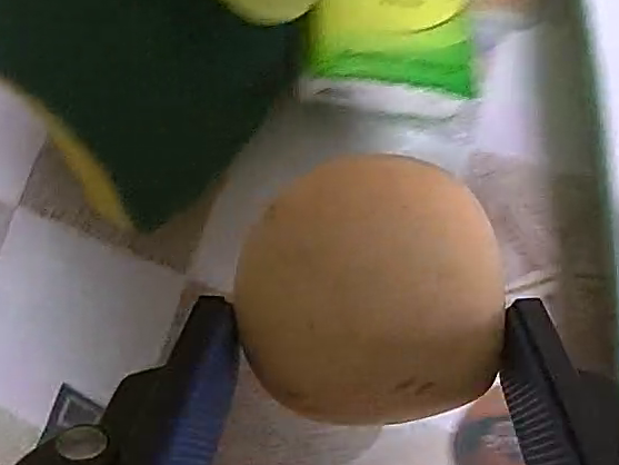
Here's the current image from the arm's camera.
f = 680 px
The real width of the tan soft ball is roughly 4.5 centimeters.
The tan soft ball appears at a camera distance of 10.8 centimeters.
